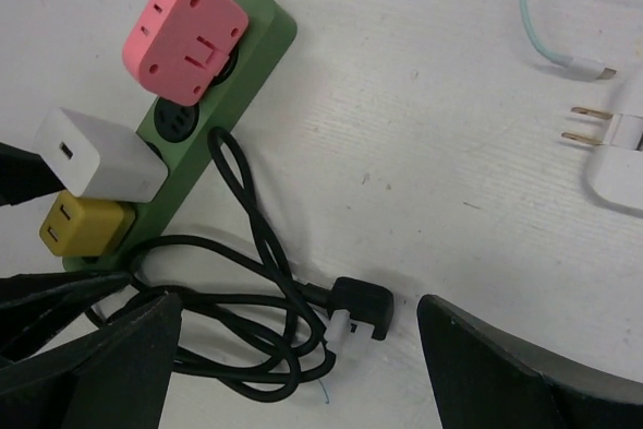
In image terms, to be aligned with the gripper, the white adapter at pixel x=96, y=156 must travel to the right.
In image terms, the vertical direction the white adapter at pixel x=96, y=156 must move to reach the plug at pixel x=189, y=28 is up.
As viewed by the camera, the gripper fingers sit, relative to the plug at pixel x=189, y=28, on the right.
